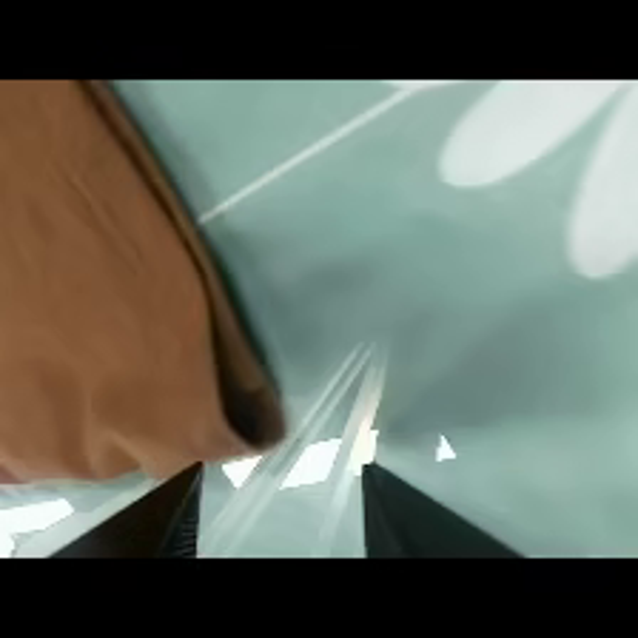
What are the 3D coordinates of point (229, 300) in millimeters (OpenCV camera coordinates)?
(-13, -14, 174)

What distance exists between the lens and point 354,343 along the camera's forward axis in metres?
0.164

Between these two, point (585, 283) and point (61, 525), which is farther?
point (61, 525)

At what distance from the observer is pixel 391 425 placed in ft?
0.573

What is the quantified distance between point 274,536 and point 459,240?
0.138 metres

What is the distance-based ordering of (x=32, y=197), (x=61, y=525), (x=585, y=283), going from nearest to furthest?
(x=585, y=283), (x=32, y=197), (x=61, y=525)

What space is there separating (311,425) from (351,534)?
0.152ft

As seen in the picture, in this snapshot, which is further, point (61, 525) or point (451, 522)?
point (61, 525)

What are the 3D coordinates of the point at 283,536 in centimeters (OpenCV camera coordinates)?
(0.2, 6.5, 23.1)

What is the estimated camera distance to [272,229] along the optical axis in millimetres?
154

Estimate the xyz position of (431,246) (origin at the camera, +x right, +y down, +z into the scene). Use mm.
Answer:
(33, -23, 139)

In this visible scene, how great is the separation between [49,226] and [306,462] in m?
0.101

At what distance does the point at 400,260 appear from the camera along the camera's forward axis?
0.472ft

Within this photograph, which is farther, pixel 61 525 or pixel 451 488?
pixel 61 525

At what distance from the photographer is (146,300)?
0.182 m

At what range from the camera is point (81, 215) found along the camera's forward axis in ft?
0.571

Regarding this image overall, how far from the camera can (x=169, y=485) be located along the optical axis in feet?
0.563

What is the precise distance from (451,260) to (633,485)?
69mm

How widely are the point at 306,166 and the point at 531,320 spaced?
0.058 meters

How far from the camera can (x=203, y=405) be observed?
0.196 m

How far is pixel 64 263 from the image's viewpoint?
0.188 metres

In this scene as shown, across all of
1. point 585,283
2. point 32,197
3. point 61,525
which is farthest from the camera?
point 61,525
